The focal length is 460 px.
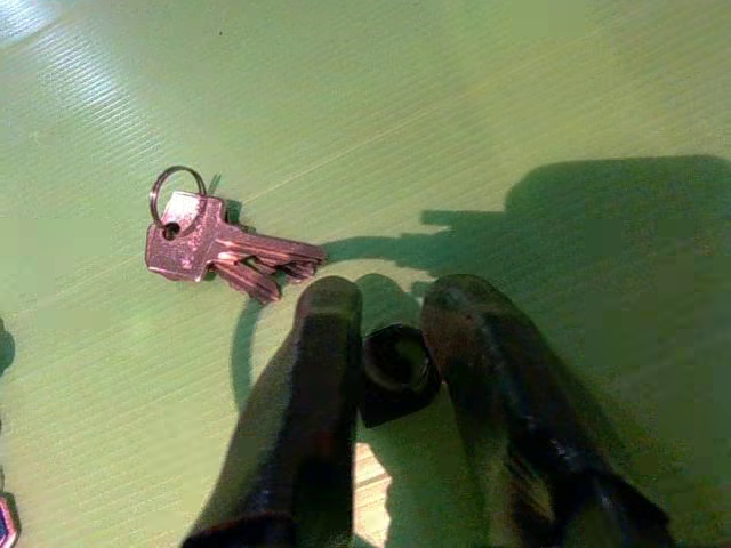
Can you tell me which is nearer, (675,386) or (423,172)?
(675,386)

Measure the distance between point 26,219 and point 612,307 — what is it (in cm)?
18.7

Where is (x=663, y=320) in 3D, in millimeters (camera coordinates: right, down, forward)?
(68, 11, 104)

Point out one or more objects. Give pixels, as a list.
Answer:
- ring (218, 246)

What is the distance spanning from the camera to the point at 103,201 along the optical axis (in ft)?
0.508

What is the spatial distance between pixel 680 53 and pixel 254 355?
13.8 cm

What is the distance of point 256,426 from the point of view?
65mm

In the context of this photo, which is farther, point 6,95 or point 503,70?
point 6,95

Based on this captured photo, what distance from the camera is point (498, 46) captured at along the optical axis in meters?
0.130

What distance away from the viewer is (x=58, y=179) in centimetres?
16.1

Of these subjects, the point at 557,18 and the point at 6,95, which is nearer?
the point at 557,18

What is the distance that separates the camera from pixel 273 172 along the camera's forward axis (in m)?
0.142

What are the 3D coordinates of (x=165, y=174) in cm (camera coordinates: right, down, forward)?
(-6.4, -3.2, 14.7)

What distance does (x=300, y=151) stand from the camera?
5.57 inches

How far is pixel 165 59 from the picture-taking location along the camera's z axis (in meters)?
0.161

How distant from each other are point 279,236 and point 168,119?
0.061 m

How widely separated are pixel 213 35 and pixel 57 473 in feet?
0.486

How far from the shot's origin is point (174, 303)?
0.140 m
